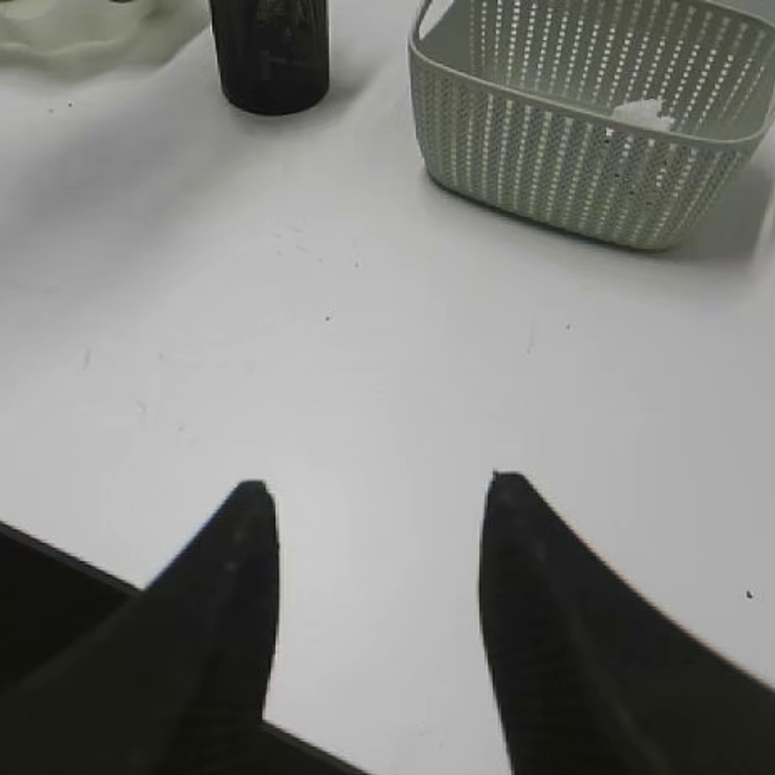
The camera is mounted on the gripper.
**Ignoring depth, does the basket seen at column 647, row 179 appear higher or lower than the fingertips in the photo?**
Higher

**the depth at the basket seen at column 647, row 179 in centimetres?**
Approximately 43.7 cm

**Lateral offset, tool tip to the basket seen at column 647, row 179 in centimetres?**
Right: 14.6 cm

